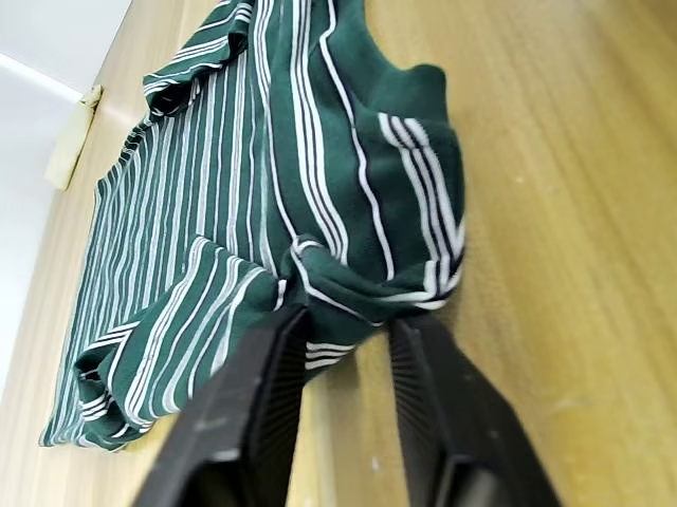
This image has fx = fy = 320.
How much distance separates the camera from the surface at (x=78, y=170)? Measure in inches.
roughly 24.3 inches

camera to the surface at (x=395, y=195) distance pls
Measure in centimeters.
roughly 10.2 centimeters

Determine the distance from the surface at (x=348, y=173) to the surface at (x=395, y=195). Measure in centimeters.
roughly 2.0 centimeters

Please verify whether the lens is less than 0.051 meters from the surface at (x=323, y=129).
no

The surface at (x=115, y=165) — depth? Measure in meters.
roughly 0.393 meters

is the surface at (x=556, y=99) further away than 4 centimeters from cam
yes

